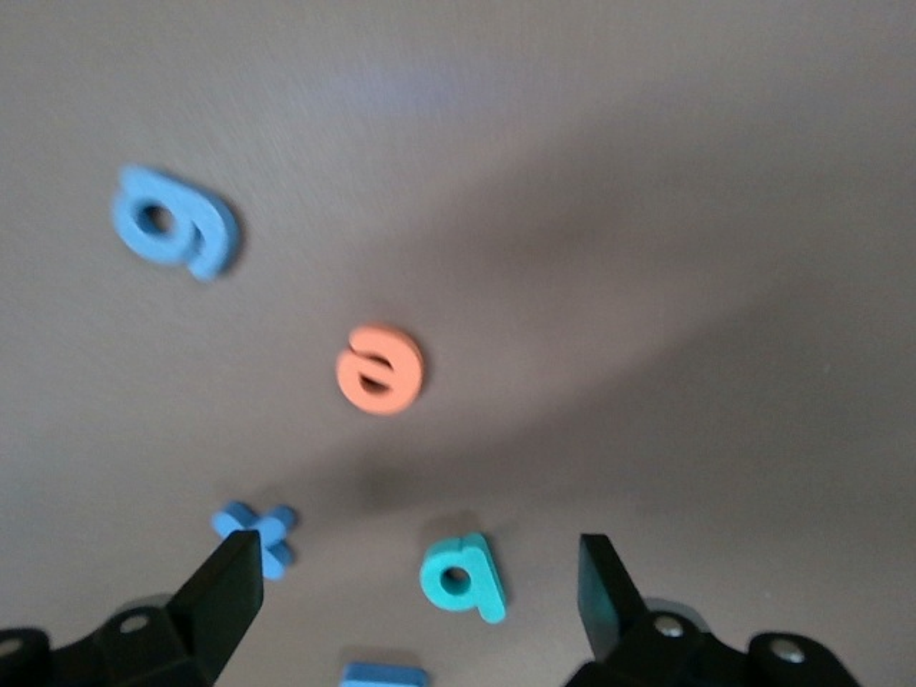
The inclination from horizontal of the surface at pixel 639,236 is 0 deg.
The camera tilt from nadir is 16 deg.
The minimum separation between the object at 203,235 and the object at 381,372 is 0.040 m.
